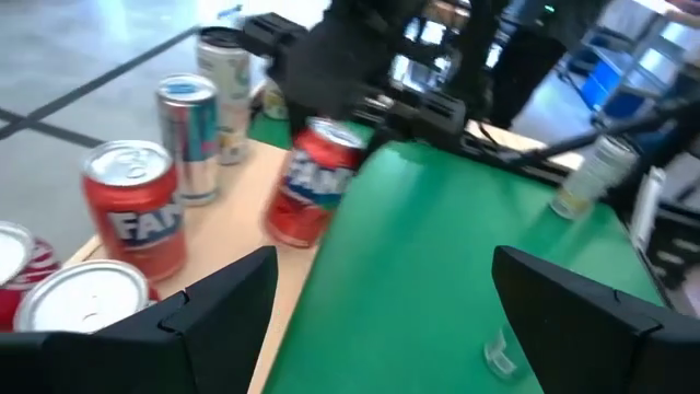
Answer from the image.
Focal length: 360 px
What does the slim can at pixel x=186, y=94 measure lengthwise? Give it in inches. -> 6 in
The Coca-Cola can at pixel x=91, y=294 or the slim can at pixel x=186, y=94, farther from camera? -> the slim can
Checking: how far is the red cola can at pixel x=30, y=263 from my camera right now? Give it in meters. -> 0.19 m
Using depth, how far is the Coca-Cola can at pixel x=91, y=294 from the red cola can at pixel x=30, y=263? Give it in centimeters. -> 4 cm
